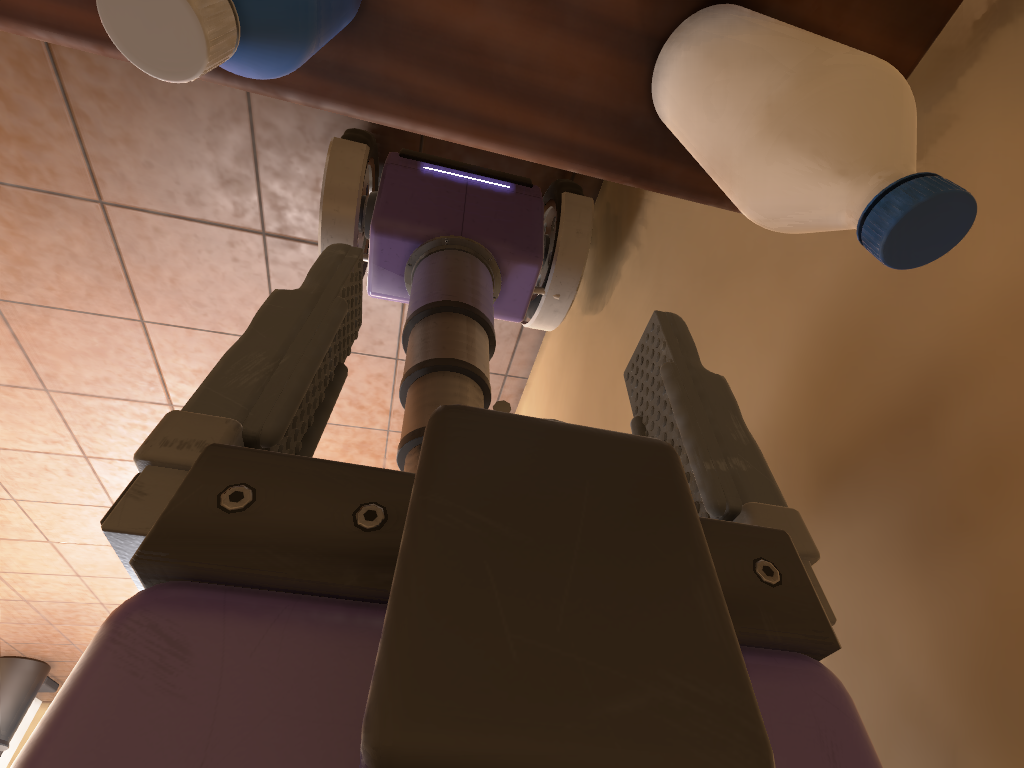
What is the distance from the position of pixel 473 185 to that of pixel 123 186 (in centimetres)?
89.3

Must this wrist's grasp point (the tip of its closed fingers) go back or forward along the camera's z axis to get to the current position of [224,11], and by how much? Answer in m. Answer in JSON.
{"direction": "forward", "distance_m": 0.021}

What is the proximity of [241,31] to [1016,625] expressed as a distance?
54.8 centimetres

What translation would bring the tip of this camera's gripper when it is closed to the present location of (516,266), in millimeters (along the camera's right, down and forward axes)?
(11, -216, 816)

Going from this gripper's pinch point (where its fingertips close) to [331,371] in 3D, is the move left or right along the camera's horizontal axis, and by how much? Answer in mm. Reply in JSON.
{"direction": "left", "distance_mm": 47}

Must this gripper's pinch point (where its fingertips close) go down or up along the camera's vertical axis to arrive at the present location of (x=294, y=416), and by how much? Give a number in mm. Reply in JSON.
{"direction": "down", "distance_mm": 29}

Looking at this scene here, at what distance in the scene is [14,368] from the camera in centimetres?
156.3

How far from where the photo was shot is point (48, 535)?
7.487 ft

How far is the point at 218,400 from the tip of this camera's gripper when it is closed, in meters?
0.090

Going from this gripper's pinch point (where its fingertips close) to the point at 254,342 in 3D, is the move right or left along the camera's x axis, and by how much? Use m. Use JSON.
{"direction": "left", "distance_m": 0.052}

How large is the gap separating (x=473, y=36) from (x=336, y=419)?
64.58 inches

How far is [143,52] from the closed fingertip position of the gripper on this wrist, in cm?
15.8

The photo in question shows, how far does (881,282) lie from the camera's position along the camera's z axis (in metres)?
0.444

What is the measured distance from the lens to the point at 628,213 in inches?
41.05

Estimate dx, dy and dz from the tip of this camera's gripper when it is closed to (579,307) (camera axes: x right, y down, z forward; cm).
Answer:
(18.1, -18.1, 111.7)

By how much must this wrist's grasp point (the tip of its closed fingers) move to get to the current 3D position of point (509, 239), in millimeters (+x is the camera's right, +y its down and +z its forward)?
(-3, -269, 811)

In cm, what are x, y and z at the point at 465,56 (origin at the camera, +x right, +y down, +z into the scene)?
(-3.5, -24.4, 35.8)

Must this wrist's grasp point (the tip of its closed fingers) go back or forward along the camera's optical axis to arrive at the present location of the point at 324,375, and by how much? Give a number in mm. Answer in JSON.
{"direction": "back", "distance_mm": 33}

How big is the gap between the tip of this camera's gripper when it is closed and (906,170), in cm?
18.2

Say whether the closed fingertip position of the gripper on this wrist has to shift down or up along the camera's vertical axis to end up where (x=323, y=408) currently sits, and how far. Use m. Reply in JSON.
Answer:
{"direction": "down", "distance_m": 0.028}
